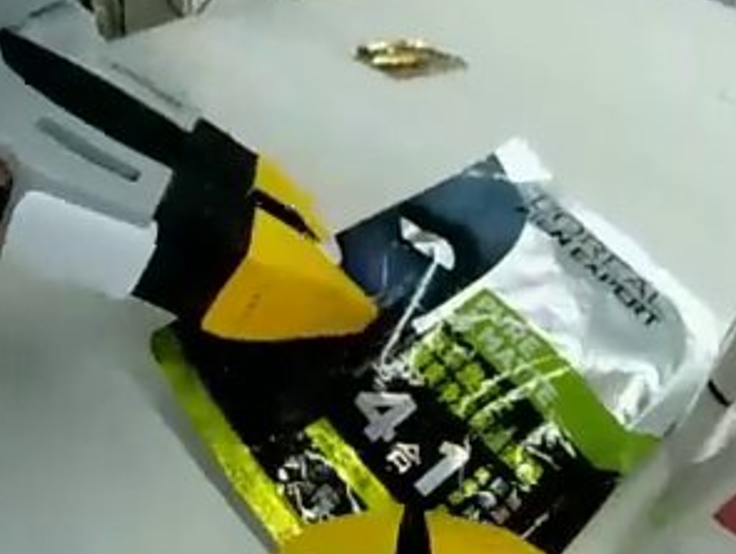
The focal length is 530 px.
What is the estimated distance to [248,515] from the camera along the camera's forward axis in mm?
124

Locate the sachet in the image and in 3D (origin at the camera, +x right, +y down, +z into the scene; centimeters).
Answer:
[462,370], at (2.7, 2.7, 14.9)

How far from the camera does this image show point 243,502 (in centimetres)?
12.7

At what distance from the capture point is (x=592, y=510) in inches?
4.68

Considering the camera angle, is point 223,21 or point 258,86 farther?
point 223,21

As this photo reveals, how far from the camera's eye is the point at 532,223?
7.31 inches

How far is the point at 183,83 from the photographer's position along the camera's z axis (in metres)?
0.335

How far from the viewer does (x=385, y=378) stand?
0.490 feet

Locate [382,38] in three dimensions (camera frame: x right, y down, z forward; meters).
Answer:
(0.009, -0.191, 0.393)

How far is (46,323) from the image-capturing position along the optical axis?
174 millimetres

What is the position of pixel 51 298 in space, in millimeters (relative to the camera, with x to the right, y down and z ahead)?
(-127, 9, 184)

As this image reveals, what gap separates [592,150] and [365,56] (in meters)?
0.181

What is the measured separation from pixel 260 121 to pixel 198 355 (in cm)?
17.1

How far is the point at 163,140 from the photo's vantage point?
137mm

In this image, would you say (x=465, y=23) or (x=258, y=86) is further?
(x=465, y=23)

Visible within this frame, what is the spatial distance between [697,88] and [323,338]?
37.7 cm

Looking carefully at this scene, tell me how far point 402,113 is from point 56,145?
8.76 inches

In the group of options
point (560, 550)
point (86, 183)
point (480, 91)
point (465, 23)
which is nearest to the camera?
point (86, 183)
